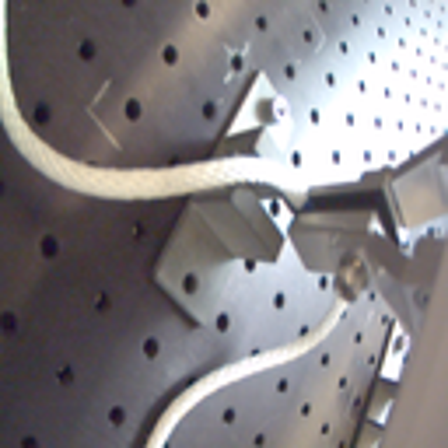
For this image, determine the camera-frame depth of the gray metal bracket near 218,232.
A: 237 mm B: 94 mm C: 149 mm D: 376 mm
C
